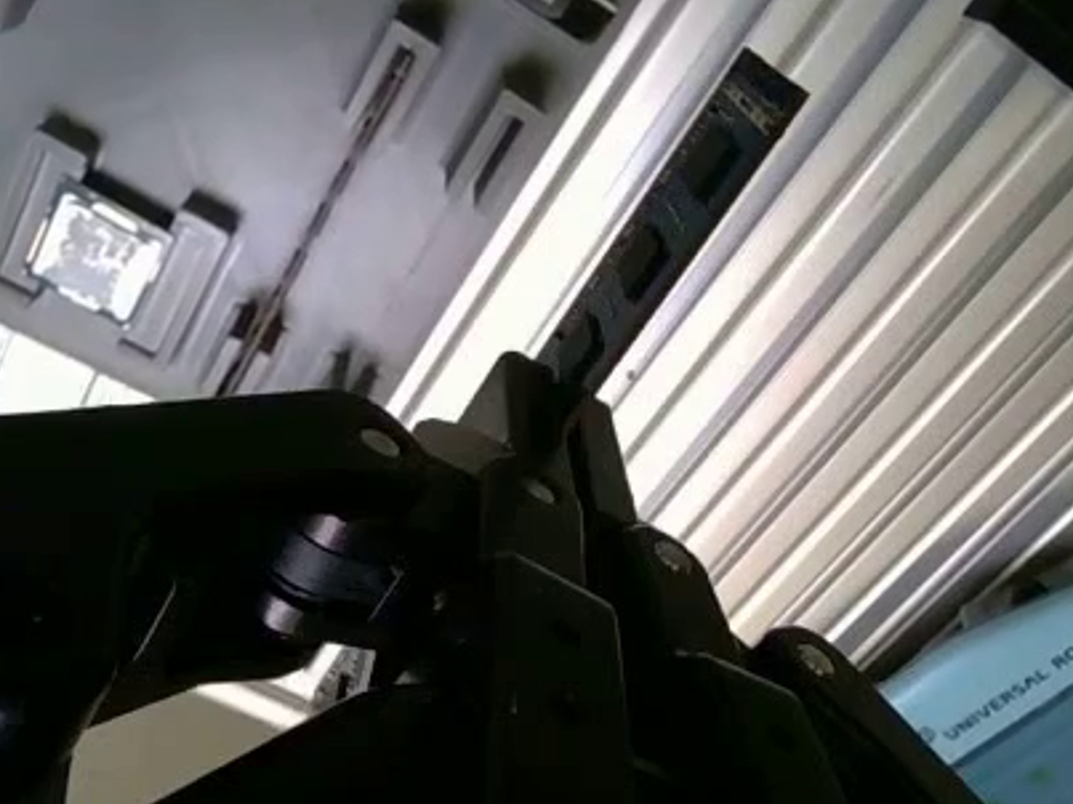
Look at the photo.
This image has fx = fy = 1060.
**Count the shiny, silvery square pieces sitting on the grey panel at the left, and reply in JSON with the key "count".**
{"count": 1}

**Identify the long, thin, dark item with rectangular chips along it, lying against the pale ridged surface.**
It looks like a circuit board, possibly a memory module.

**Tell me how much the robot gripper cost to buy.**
I can't tell what the gripper cost from this photo.

**What size is the item at x=674, y=230 along its longest edge (millimetres)?**
50

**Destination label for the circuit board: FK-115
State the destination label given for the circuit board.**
The destination label for the circuit board is FK-115.

